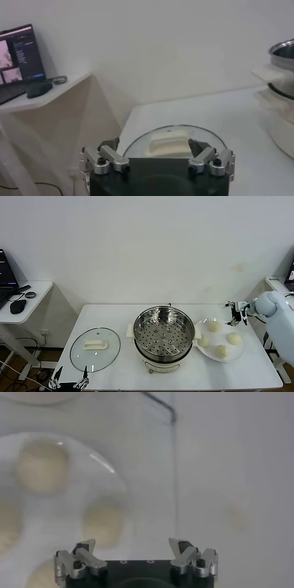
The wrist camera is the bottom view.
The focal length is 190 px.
the plate at pixel 105,477 observed depth (inches) ... 16.4
width across the baozi at pixel 43,466 (inches) ... 3.4
Euclidean distance the plate at pixel 105,477 to the baozi at pixel 43,466 (inches) ... 5.2
